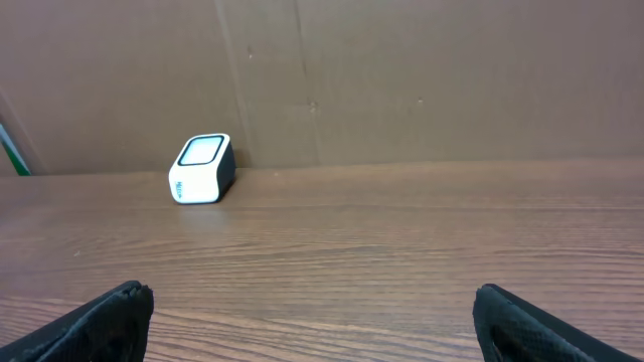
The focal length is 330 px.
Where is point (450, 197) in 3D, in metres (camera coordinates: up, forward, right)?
(-0.027, 0.486, 0.196)

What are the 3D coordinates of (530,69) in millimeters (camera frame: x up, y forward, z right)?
(171, 505, 331)

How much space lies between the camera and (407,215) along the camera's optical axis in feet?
1.505

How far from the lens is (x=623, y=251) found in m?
0.343

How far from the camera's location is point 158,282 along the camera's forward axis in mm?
397

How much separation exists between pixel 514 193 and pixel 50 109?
0.996 meters

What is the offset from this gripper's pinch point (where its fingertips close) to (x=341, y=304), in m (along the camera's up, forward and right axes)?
(-0.091, 0.235, 0.023)

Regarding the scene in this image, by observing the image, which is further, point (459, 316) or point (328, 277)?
point (328, 277)

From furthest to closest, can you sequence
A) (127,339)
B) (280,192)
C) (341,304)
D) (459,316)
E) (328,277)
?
(280,192), (328,277), (341,304), (459,316), (127,339)

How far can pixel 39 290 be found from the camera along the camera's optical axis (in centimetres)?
41.2

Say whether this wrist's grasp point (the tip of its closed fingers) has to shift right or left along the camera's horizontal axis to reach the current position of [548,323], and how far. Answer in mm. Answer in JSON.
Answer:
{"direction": "right", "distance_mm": 49}

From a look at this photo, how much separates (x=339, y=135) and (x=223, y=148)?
0.710ft

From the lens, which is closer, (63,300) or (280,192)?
(63,300)

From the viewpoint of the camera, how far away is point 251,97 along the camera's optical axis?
24.94 inches

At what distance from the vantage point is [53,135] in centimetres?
81.4

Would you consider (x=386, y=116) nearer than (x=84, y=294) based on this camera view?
No

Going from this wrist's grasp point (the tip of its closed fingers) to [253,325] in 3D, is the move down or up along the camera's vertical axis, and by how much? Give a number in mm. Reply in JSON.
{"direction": "down", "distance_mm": 109}

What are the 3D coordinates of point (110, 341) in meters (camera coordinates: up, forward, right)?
(-0.039, 0.078, -0.051)

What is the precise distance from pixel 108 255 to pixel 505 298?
521 millimetres

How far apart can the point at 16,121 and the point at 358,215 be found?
920 mm

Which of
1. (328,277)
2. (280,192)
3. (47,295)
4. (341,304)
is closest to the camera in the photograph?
(341,304)

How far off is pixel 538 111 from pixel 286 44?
1.435 feet

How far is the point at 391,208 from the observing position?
480mm

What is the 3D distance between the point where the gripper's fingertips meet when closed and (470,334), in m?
0.249

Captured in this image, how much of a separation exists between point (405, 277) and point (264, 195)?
29.9 centimetres

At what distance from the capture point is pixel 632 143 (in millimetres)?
518

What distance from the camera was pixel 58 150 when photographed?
0.834m
